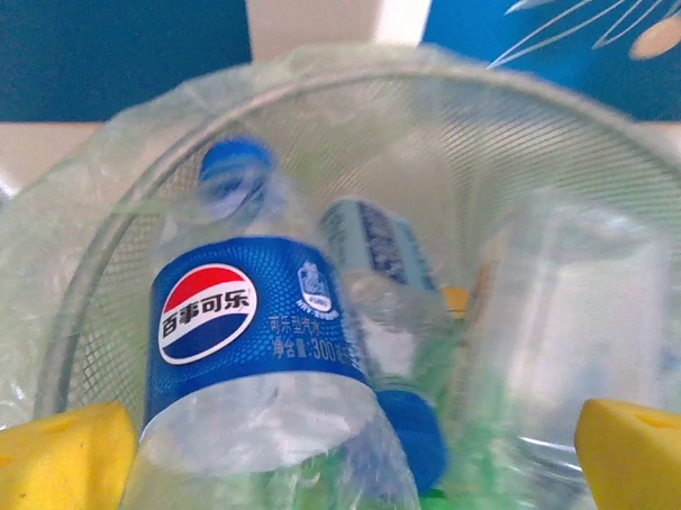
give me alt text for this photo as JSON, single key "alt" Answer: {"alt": "Looking down into a lined mesh bin holding an empty Pepsi bottle with a blue label, another bottle and a clear container, with yellow gripper tips at the sides"}
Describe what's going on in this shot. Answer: The camera is looking down into a round mesh bin lined with a thin translucent bag. Inside are a clear bottle with a blue Pepsi label, another clear bottle with a blue cap, and a blurry clear container on the right. Two yellow gripper tips show at the lower left and right edges.
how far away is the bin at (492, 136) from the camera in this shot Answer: The distance from the camera to the bin at (492, 136) is 21.2 centimetres.
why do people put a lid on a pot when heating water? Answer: It traps heat and steam, so the water boils faster.
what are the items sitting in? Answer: a round mesh bin with a plastic liner
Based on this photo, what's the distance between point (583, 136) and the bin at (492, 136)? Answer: Between point (583, 136) and the bin at (492, 136), the distance is 3.9 centimetres.
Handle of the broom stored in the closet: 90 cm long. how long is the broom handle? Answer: The broom handle is 90 cm long.
